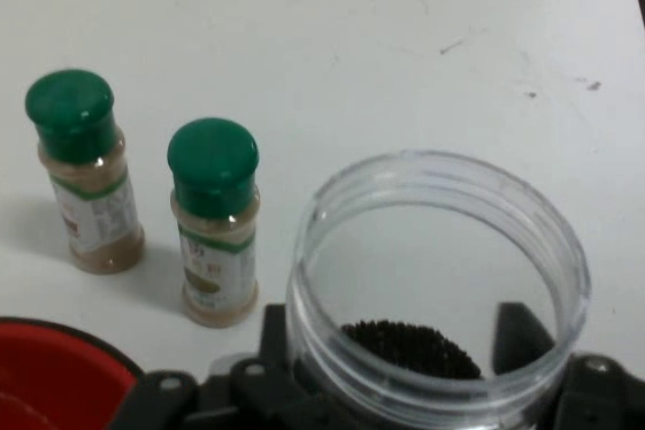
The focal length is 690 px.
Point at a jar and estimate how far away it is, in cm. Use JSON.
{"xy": [69, 102], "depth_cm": 29.1}
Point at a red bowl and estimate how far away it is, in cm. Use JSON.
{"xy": [17, 396], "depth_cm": 27.9}
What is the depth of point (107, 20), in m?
0.512
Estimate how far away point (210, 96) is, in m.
0.459
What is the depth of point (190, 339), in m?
0.338
